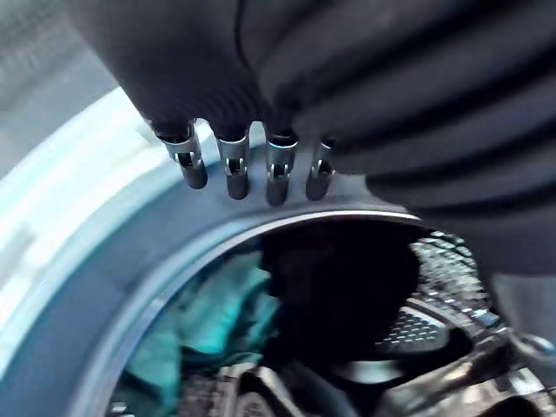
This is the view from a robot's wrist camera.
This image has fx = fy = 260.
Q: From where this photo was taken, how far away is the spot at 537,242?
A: about 0.071 m
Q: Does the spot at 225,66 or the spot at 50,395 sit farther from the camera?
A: the spot at 50,395
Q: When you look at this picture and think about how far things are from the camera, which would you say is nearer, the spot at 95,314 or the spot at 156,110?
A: the spot at 156,110
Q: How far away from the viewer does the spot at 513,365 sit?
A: about 0.180 m
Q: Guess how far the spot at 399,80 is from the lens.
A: about 0.054 m
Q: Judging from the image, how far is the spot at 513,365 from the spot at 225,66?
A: about 0.250 m
